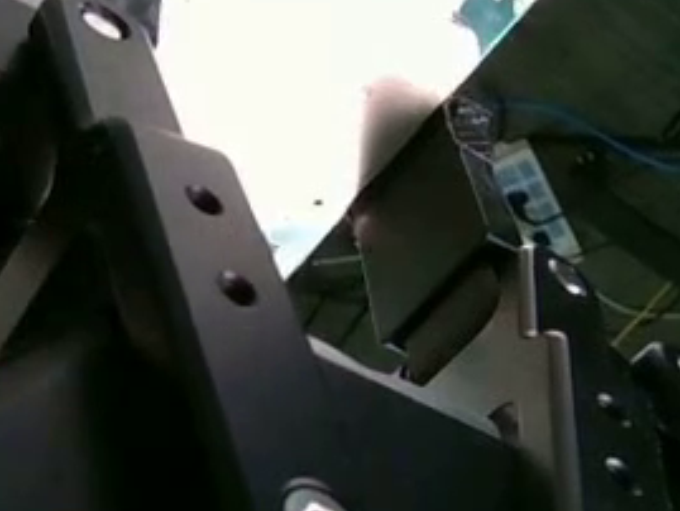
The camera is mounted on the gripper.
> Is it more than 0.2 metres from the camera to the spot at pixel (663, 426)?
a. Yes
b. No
b.
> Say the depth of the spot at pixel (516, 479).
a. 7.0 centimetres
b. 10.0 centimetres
b.
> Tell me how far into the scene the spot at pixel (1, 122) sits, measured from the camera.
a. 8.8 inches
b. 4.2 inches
b.
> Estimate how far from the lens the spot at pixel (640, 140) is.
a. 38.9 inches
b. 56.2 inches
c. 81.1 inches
b.
